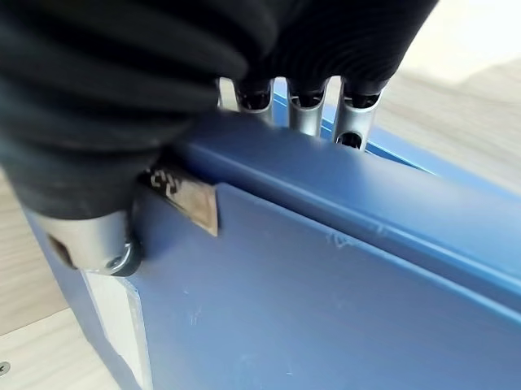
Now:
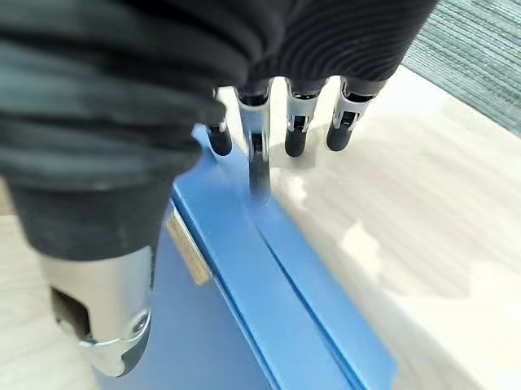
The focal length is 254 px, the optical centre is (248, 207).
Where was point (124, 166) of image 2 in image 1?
moved
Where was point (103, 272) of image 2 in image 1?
on the gripper
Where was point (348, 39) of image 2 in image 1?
on the gripper
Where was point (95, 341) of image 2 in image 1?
on the gripper
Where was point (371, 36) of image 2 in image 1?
on the gripper
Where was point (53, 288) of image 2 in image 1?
on the gripper
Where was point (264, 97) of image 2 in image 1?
on the gripper
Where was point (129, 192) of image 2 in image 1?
on the gripper
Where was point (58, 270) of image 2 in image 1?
on the gripper
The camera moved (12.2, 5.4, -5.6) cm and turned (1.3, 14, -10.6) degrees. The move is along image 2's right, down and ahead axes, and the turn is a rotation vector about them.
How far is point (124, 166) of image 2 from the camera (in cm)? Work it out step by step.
Same point in image 1: it moved, so can't triangulate
Depth by eye ≈ 4.5 cm
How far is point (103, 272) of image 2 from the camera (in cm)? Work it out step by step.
Same point in image 1: it moves with the camera, so can't triangulate
Depth by eye ≈ 5.9 cm
